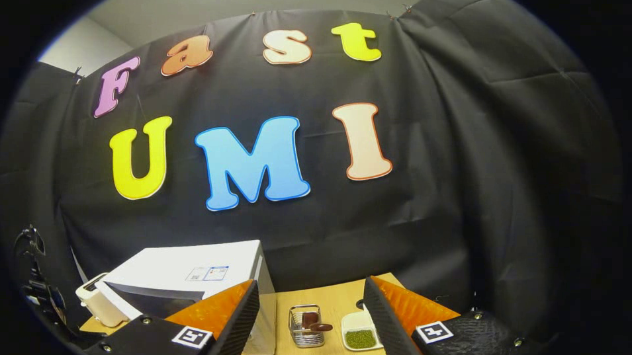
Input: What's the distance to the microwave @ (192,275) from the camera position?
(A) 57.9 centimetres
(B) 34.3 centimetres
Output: B
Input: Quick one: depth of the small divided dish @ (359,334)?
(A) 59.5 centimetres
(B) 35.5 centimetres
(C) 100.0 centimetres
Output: B
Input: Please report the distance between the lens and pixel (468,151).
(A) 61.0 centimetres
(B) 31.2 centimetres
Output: A
